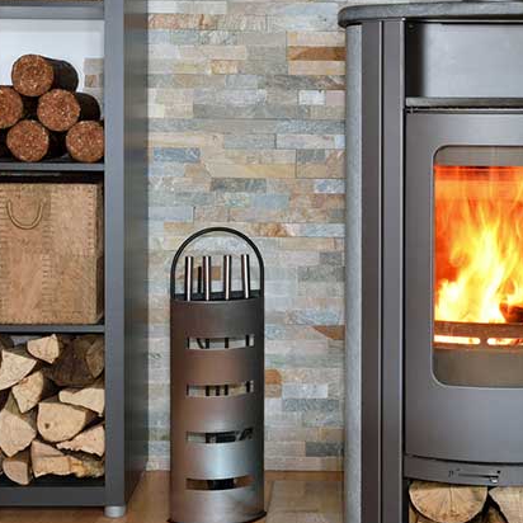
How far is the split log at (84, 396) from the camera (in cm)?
266.6
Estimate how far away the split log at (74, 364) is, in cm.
270.9
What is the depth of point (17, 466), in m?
2.660
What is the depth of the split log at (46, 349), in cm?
269.5
